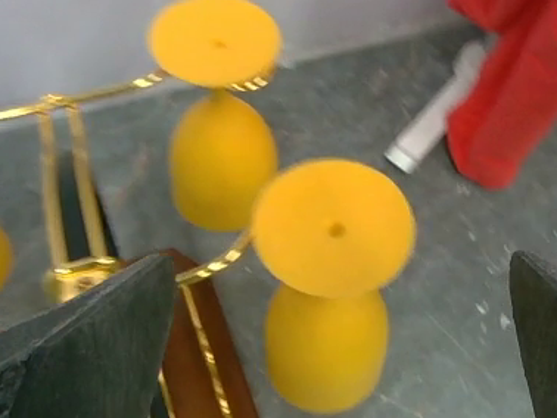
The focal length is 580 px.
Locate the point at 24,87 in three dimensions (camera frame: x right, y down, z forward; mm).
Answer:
(-239, -116, 569)

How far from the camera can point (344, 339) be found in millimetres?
318

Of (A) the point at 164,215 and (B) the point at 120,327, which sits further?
(A) the point at 164,215

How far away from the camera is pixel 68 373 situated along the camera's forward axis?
0.315 ft

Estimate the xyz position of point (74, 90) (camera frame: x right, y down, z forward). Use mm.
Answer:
(-201, -118, 592)

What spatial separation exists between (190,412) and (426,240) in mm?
266

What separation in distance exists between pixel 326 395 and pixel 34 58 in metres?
0.400

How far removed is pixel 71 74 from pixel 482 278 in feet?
1.457

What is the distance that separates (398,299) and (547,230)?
0.183 metres

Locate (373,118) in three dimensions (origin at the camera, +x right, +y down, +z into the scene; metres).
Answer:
(0.105, -0.099, 0.621)

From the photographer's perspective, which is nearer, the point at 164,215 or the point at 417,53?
the point at 164,215

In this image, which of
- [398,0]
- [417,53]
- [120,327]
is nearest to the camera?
[120,327]

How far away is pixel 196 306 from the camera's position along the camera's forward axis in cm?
50.7

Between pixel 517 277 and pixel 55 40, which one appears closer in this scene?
pixel 517 277

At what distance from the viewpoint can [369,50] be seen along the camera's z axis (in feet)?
2.183

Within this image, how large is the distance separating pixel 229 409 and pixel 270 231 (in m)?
0.254

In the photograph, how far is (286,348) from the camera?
0.345 m

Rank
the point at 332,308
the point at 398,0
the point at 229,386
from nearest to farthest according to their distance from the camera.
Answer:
the point at 332,308 → the point at 229,386 → the point at 398,0

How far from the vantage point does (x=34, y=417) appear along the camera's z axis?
8.6 centimetres

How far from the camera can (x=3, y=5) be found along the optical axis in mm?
484

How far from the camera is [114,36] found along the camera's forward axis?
0.544 metres

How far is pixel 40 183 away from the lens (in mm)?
567

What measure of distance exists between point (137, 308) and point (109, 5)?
0.450 meters
